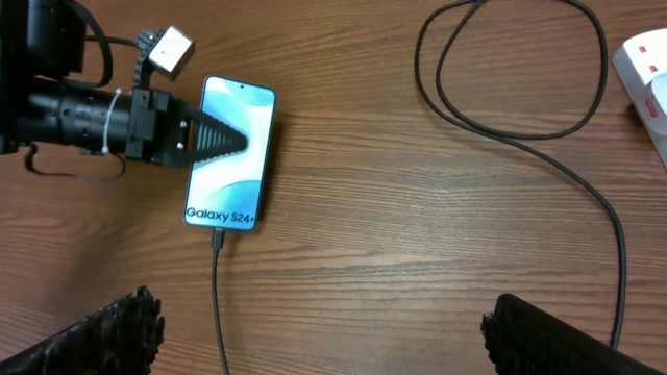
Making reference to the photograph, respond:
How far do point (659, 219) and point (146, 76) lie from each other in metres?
0.495

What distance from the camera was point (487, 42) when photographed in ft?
1.277

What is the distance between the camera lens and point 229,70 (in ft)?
1.538

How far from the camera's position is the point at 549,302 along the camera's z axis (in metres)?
0.308

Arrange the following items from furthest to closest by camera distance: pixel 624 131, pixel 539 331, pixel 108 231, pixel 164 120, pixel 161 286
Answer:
pixel 108 231
pixel 161 286
pixel 624 131
pixel 164 120
pixel 539 331

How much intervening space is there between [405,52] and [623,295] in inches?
12.97

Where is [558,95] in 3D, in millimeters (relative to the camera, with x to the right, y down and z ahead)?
(241, -96, 355)

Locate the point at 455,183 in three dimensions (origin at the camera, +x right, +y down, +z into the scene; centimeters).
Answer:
(13.2, -0.2, 35.6)

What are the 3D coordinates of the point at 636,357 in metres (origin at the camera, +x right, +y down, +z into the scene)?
(0.258, 0.145, 0.284)

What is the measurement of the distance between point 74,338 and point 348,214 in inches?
12.50

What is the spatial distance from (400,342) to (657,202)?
0.270 m

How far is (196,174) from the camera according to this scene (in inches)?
13.76

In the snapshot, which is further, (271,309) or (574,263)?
(271,309)

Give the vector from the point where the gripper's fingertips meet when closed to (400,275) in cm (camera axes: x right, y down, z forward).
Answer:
(7.2, 5.7, 25.1)

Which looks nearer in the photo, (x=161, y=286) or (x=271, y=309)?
(x=271, y=309)

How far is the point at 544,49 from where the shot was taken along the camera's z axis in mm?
371

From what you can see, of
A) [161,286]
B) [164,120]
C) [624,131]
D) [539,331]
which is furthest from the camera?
[161,286]

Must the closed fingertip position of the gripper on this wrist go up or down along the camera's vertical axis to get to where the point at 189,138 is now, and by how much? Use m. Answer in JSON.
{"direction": "up", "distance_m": 0.083}

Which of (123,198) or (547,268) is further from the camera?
(123,198)

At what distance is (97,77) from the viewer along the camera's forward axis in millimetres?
530

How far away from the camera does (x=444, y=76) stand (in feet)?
1.282

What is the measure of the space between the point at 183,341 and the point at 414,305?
0.261 metres

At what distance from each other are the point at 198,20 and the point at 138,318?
535mm

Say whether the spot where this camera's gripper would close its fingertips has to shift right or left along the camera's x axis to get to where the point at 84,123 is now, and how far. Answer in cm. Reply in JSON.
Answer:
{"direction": "left", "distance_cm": 20.9}

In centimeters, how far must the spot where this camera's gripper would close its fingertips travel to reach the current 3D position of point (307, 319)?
28.2

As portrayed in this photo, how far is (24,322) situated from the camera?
44.1cm

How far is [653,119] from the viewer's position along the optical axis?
11.68 inches
